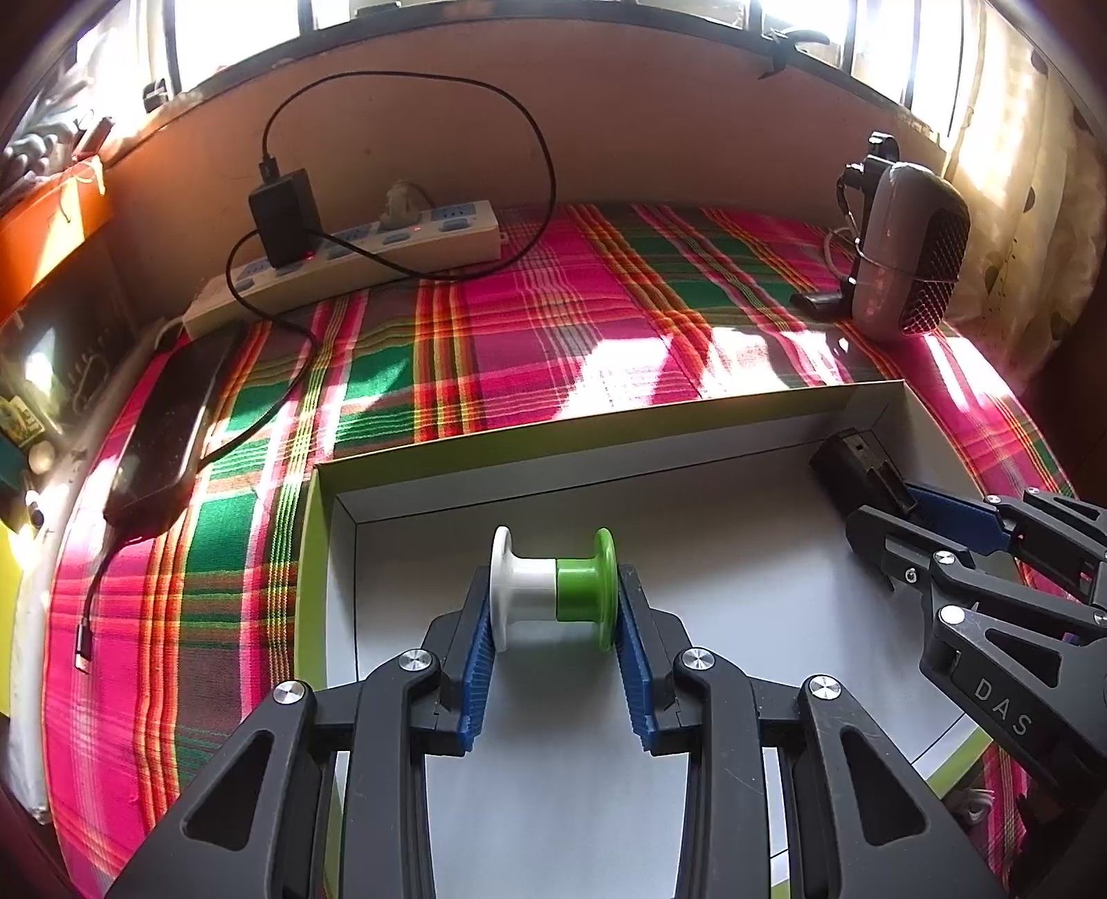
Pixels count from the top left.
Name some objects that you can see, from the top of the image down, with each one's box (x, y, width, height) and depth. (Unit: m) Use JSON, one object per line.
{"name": "white plug", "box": [380, 180, 41, 50], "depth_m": 0.258}
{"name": "white power strip", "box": [183, 201, 318, 138], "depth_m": 0.247}
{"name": "white shallow box", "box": [296, 382, 692, 517], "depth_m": 0.144}

